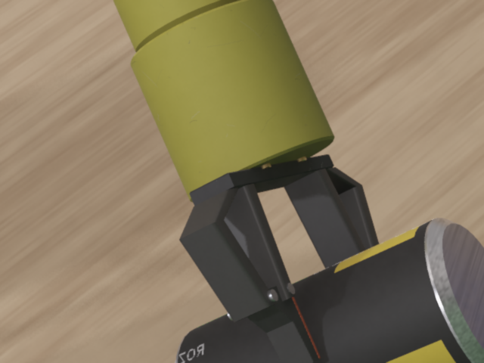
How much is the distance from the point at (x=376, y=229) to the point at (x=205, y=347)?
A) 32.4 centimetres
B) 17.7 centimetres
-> B) 17.7 centimetres
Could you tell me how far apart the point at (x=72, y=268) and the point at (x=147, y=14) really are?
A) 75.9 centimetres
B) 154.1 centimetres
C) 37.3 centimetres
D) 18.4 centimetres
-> D) 18.4 centimetres
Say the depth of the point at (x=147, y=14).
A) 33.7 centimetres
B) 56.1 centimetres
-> B) 56.1 centimetres
